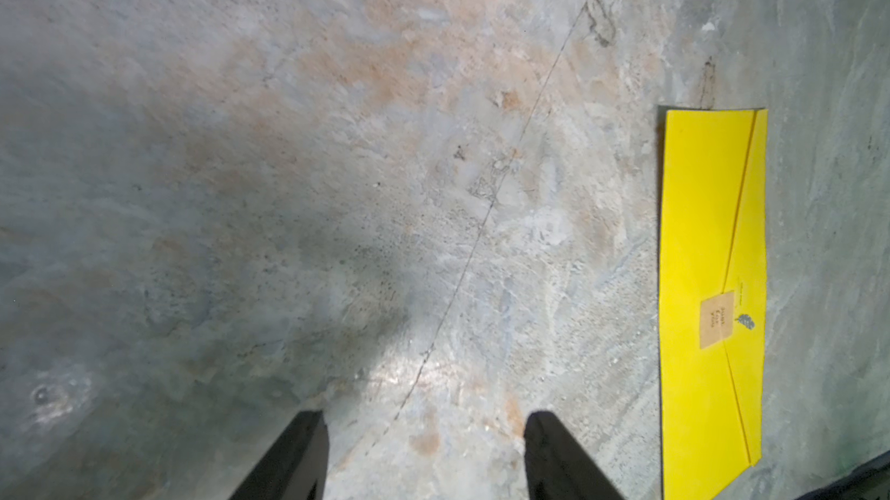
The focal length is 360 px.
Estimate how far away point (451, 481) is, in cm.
14.0
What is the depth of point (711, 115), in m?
0.199
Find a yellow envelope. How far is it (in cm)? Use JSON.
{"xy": [711, 235], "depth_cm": 20.7}
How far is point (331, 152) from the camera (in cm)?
11.3
